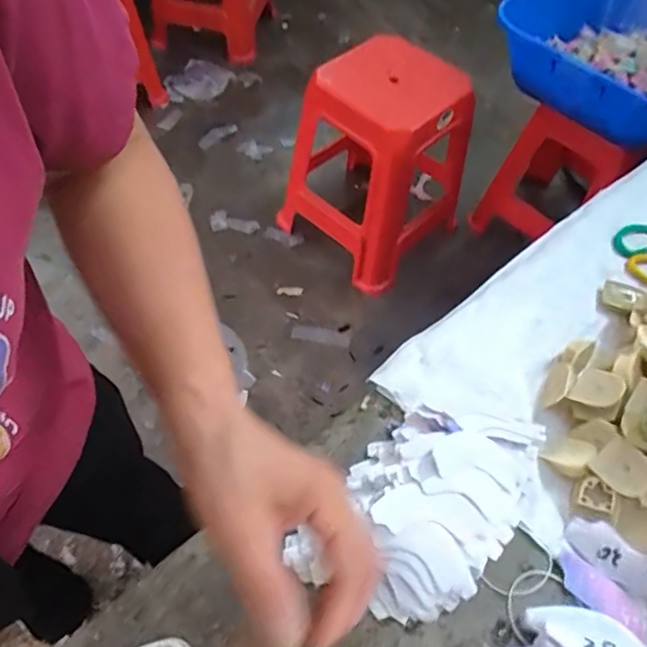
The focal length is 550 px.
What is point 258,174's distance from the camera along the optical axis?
186.6 centimetres

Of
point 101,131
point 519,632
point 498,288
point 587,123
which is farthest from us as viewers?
point 587,123

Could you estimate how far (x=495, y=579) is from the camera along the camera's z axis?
49.4 cm

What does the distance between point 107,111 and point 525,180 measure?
6.022ft

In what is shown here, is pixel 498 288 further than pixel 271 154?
No

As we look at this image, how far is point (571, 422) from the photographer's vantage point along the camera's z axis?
57.2cm

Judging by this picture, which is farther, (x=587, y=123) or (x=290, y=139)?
(x=290, y=139)

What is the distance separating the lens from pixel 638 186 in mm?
844

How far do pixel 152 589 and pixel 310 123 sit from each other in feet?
3.711

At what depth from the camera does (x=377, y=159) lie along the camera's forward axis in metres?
1.284

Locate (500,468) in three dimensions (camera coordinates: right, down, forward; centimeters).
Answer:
(16.8, 13.7, 52.3)

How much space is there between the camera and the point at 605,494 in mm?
518

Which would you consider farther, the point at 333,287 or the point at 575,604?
the point at 333,287

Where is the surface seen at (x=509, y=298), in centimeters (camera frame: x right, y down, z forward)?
(23.5, -3.1, 69.5)

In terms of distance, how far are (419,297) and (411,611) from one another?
138.4cm

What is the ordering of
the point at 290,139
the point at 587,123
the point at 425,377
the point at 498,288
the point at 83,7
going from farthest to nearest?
the point at 290,139 > the point at 587,123 > the point at 498,288 > the point at 425,377 > the point at 83,7

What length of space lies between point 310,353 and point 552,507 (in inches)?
37.46

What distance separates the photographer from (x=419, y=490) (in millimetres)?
482

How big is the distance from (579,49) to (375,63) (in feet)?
1.644

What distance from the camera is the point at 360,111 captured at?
4.053 feet

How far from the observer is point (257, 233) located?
5.430 feet

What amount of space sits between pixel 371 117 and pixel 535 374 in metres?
0.824

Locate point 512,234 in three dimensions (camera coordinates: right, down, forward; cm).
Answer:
(58.3, -27.3, 169.9)
